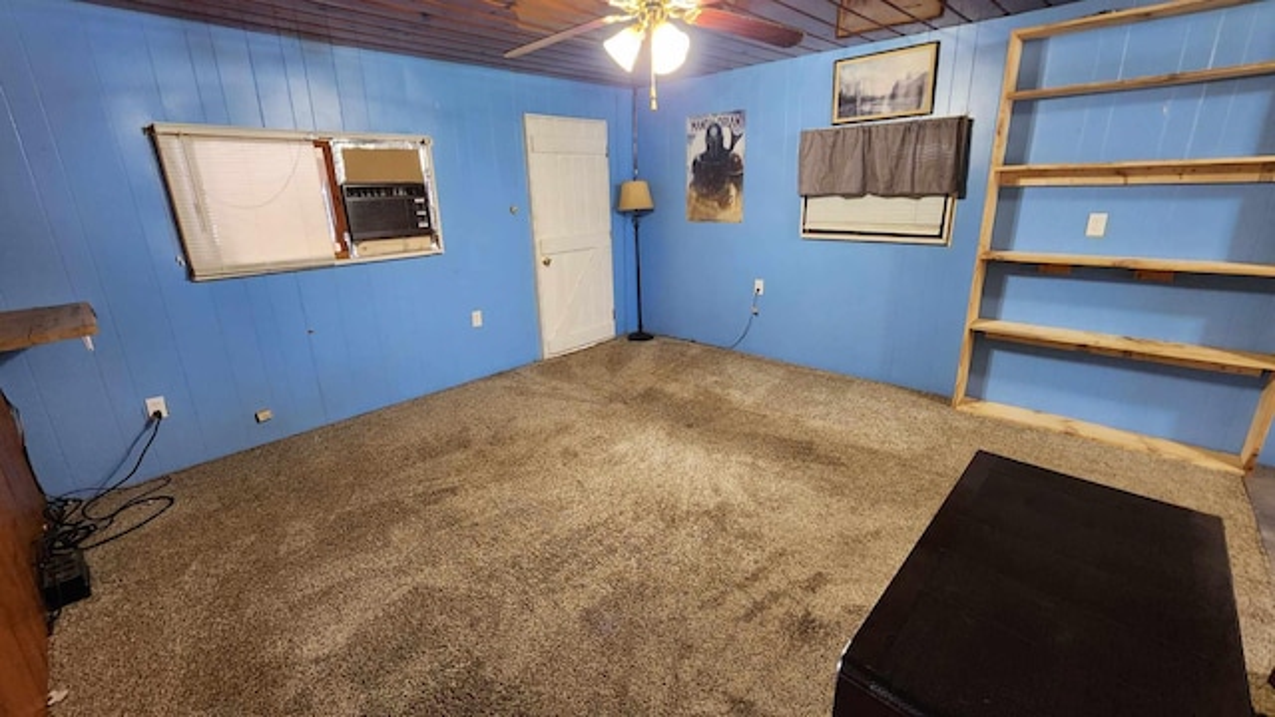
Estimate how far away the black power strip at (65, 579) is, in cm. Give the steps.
Endpoints: (61, 548), (61, 608)
Real span ≈ 21.7 cm
Apparent span = 608 - 548 = 60 px
Focal length ≈ 540 px
Depth = focal length × real span / apparent span = 540 × 21.7 / 60 = 195.3 cm
